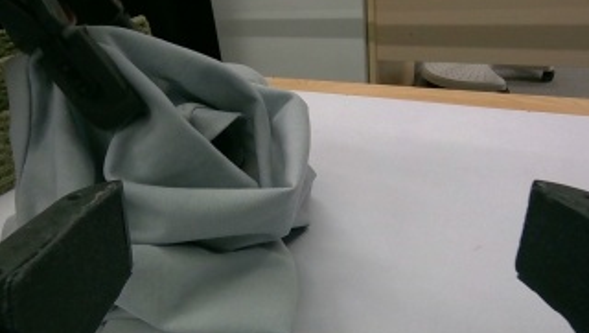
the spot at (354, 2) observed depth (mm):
1502
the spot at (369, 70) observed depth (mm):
1617
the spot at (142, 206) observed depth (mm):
166
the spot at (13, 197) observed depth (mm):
385
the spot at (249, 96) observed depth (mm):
209
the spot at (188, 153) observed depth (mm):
171
